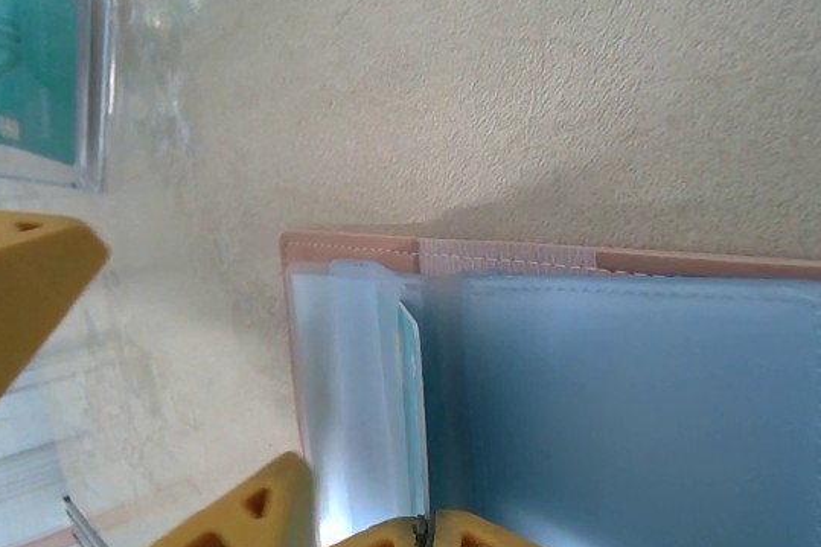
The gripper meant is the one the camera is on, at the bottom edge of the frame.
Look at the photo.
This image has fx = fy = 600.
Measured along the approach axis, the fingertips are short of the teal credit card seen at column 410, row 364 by 4 cm.
